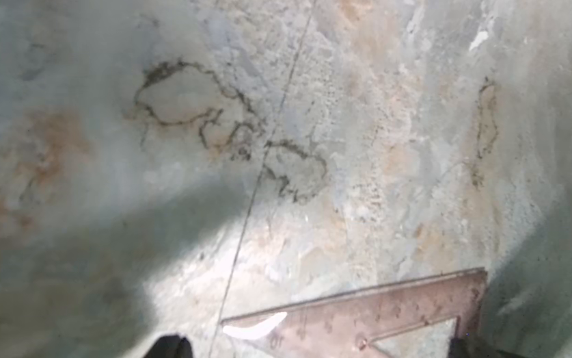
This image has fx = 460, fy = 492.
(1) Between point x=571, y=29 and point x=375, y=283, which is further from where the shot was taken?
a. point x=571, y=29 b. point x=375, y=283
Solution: a
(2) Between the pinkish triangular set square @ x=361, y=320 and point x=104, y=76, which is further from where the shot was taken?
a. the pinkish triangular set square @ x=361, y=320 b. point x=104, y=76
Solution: a
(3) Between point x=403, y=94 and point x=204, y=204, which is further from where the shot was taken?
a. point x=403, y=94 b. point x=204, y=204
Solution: a
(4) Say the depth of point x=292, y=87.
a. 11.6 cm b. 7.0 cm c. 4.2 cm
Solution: a
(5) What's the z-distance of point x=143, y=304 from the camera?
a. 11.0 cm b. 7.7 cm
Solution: a
